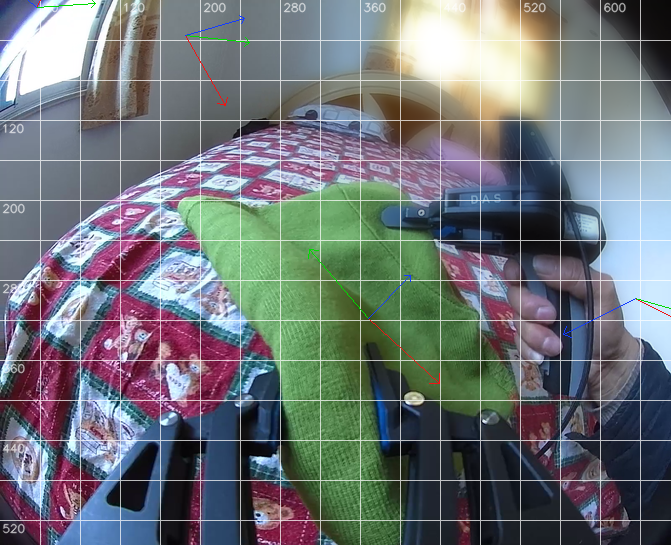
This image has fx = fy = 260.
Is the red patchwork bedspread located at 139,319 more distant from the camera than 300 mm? no
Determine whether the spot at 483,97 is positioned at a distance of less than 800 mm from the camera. no
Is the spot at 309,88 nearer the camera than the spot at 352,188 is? no
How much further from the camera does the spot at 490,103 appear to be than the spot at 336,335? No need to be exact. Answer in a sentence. The spot at 490,103 is farther by 1120 mm.
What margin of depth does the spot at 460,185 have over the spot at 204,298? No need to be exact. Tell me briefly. Something like 749 mm.
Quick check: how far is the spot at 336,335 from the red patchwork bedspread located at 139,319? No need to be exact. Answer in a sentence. The distance is about 197 mm.
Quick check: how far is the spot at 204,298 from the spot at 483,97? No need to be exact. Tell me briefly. Just about 2078 mm.
